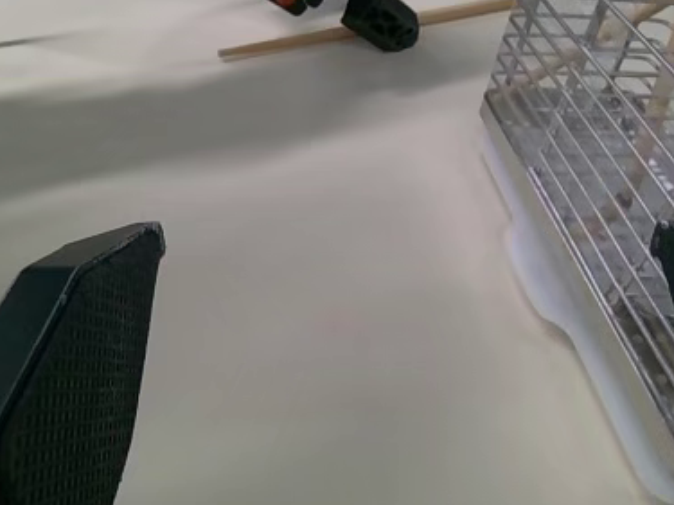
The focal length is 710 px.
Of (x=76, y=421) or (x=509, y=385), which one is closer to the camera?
(x=76, y=421)

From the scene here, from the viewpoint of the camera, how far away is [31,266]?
0.08 metres

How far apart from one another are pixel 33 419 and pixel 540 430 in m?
0.22

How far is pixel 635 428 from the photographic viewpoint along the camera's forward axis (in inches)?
9.84

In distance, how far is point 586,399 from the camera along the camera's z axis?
26.5 cm

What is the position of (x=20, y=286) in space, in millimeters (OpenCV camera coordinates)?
(-33, 4, 72)

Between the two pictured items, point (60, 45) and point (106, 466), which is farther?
point (60, 45)

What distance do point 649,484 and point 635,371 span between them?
0.04m

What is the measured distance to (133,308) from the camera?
88 millimetres

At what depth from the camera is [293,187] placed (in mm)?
326

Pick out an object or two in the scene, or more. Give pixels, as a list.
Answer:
- basket (669, 133)

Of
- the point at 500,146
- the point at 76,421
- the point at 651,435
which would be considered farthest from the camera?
the point at 500,146

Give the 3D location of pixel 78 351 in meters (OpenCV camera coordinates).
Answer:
(-0.026, 0.010, 0.070)

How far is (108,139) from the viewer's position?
328 mm

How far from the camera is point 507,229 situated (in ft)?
1.08

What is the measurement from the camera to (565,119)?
304mm

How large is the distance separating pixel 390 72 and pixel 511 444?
23.5cm
